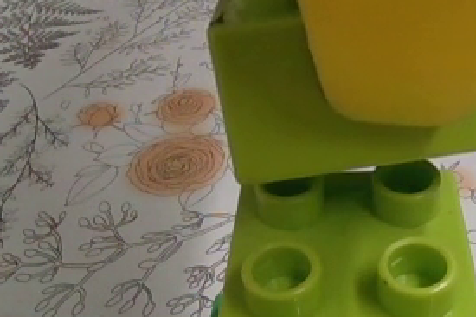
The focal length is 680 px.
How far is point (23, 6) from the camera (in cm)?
39.9
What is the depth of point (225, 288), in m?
0.083
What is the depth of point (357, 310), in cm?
7.9
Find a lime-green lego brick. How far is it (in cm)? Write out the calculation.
Position in the image: (353, 278)
Edges: (227, 272), (471, 264)
Apparent span = sqrt((471 - 227)**2 + (272 - 264)**2) = 244 px
Real span ~ 3.1 cm
Depth = focal length * real span / apparent span = 680 * 3.1 / 244 = 8.6 cm
